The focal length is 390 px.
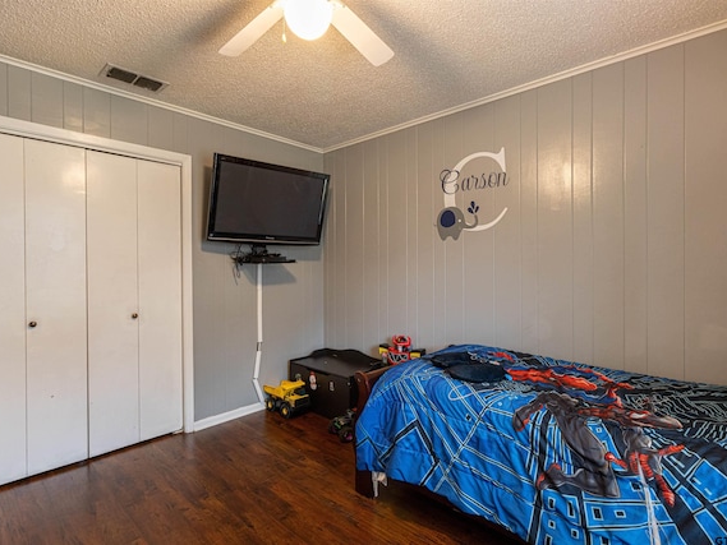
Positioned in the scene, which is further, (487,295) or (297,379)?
(297,379)

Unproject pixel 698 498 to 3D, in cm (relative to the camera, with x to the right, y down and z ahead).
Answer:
(106, 72, 127)

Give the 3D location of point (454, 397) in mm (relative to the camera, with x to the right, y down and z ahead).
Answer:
(435, 607, 1892)

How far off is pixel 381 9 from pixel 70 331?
2630mm

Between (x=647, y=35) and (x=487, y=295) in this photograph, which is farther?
(x=487, y=295)

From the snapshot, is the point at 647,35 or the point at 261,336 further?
the point at 261,336

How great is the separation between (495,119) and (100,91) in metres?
2.69

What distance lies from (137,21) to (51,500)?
2.59 metres

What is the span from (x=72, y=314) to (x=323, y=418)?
6.62 ft

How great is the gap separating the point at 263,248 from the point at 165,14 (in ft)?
6.22

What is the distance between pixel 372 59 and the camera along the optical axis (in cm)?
177

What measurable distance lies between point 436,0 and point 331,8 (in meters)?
0.59

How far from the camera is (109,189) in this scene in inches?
101

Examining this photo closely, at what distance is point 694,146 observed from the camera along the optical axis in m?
2.09

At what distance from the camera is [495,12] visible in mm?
1840

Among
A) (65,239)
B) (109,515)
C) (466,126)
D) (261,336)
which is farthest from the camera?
(261,336)

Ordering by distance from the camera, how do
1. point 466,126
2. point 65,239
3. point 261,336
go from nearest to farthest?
1. point 65,239
2. point 466,126
3. point 261,336

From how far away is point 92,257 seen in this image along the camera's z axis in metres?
2.52

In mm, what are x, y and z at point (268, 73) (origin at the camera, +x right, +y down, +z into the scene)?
(-589, -1234, 2378)

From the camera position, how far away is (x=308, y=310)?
387cm

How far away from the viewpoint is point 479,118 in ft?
9.33

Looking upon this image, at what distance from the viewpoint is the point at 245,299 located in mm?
3373

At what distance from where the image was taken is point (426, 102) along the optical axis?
2.85 meters
